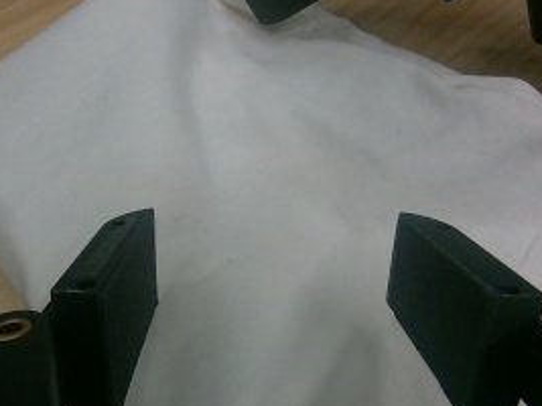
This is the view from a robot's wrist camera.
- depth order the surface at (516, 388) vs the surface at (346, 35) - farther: the surface at (346, 35)
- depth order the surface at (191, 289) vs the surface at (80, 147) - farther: the surface at (80, 147)
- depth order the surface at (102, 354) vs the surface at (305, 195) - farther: the surface at (305, 195)
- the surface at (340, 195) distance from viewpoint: 14.0 centimeters
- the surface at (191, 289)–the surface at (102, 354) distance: 3.7 centimeters
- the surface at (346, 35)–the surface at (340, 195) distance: 7.6 centimeters
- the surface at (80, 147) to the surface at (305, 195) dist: 6.9 centimeters
